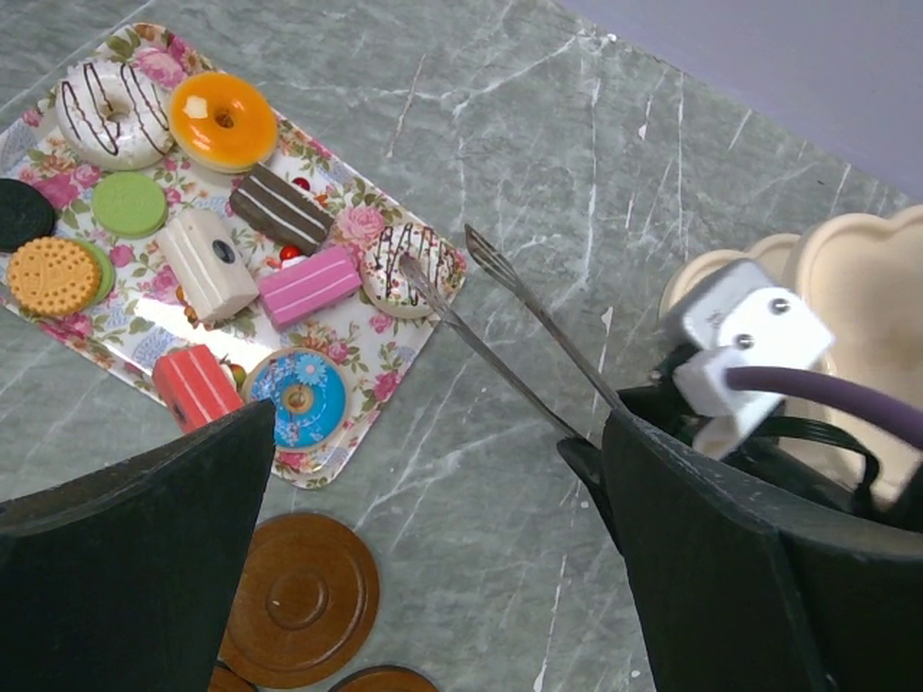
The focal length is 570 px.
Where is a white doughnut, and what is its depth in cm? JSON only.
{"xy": [113, 123], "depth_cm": 35.6}
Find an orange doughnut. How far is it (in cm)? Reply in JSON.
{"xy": [222, 121], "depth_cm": 38.7}
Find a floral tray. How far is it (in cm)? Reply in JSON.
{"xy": [139, 323], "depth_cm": 37.0}
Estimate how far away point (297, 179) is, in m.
0.417
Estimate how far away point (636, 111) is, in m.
0.547
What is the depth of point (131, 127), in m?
0.360
